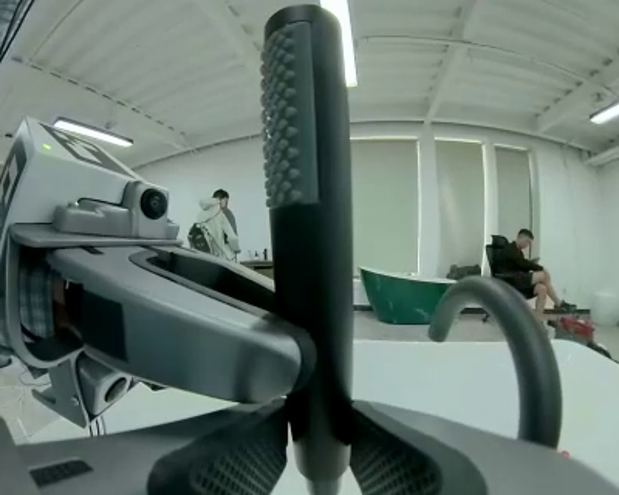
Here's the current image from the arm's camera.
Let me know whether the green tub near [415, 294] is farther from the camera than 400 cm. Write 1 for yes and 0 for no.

0

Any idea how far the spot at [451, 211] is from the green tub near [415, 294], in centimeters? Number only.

152.2

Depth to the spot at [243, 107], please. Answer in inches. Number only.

116.0

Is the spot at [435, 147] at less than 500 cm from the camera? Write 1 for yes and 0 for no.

1

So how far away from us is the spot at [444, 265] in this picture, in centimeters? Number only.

307.7

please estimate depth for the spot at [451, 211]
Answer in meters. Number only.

3.090

